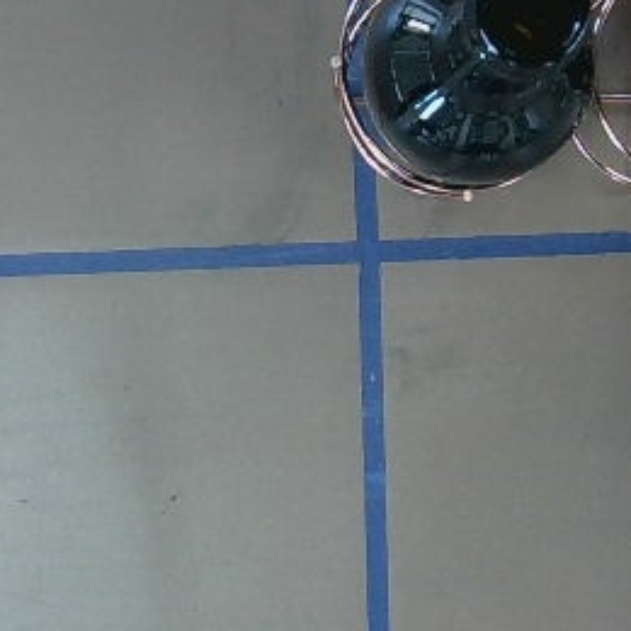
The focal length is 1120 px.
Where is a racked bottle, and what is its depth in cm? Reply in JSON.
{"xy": [472, 18], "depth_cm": 24.9}
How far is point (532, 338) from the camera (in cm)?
50.7
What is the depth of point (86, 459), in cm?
51.2
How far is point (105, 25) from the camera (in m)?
0.49
